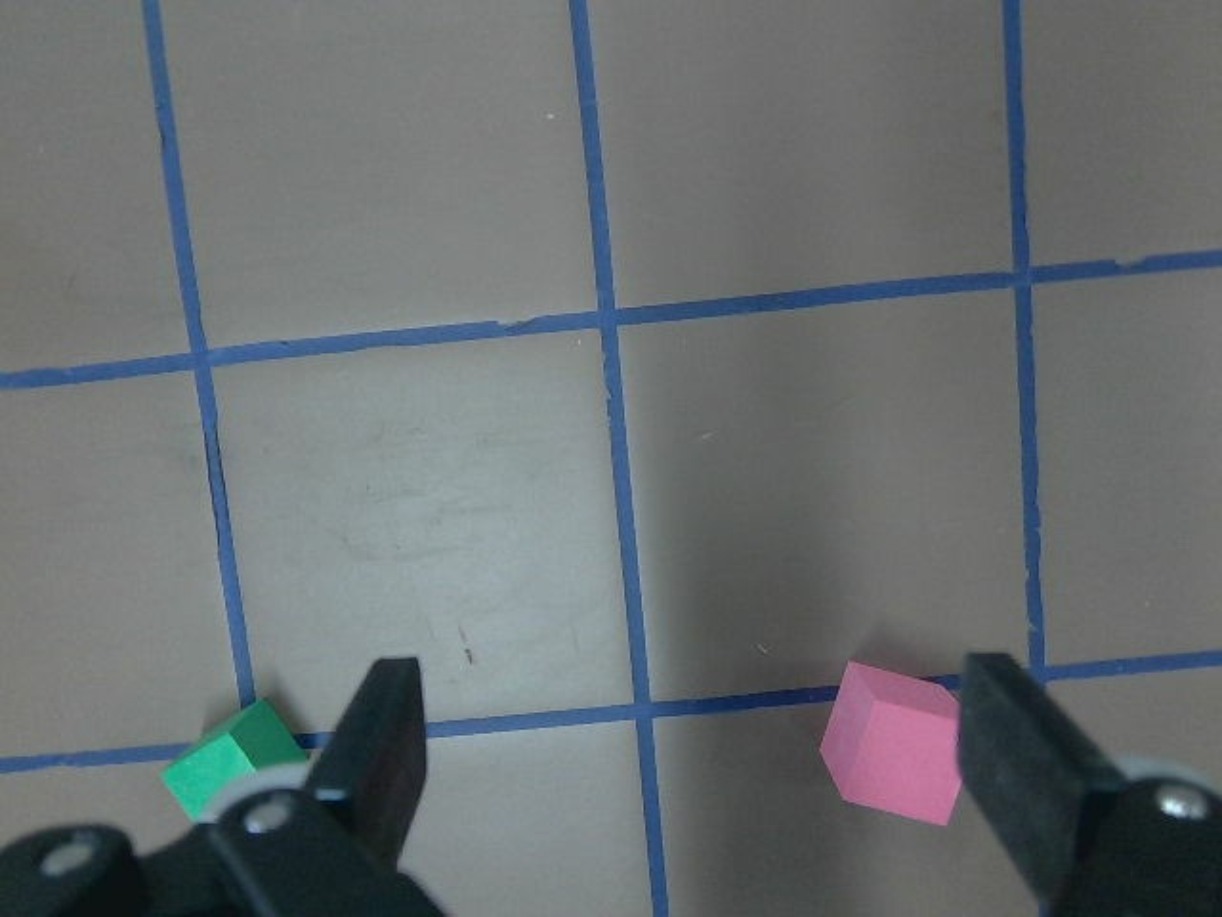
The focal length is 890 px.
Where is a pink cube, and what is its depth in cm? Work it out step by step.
Position in the image: (892, 730)
Edge pixels: (879, 809), (914, 678)
Size in pixels = √((914 - 879)² + (809 - 678)²) = 136 px
Real size ≈ 7.6 cm
Depth = focal length · real size / size in pixels = 890 · 7.6 / 136 = 49.7 cm
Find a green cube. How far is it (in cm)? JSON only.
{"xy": [252, 740], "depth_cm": 50.7}
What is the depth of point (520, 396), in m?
0.515
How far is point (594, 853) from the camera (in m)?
0.546
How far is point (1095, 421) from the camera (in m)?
0.517
